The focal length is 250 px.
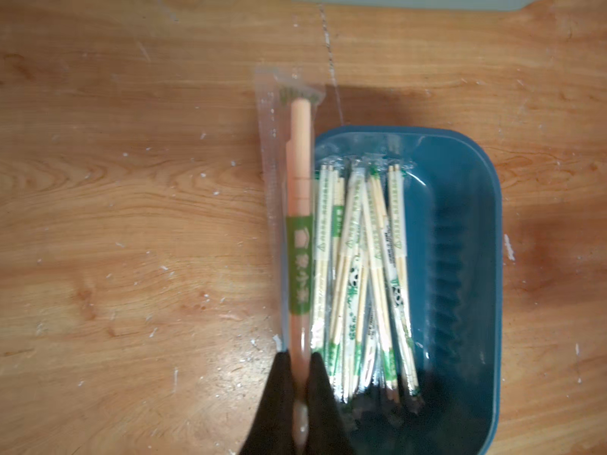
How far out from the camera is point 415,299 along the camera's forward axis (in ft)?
0.836

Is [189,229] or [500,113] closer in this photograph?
[189,229]

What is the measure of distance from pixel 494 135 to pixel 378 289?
0.187 m

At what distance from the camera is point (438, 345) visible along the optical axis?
0.833 ft

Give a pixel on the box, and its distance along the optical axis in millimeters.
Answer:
[478, 236], 213 millimeters

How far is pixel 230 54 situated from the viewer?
0.213 meters

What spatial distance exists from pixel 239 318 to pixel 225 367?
4.3 centimetres

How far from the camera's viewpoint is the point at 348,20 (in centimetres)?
23.0

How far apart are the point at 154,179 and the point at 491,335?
29.5cm

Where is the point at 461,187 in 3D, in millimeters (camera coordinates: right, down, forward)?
(132, -32, 218)

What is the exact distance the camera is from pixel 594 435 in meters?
0.308

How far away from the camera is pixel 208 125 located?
0.214 meters

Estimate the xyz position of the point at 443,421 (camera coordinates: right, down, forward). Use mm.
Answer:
(124, 161, 235)

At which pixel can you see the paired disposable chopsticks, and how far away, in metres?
(364, 267), 0.238 metres

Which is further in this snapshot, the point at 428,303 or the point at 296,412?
the point at 428,303

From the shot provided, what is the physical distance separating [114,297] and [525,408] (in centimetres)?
42.5

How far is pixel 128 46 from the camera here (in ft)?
0.652

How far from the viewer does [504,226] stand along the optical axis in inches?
10.55

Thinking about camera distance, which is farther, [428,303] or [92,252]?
[428,303]
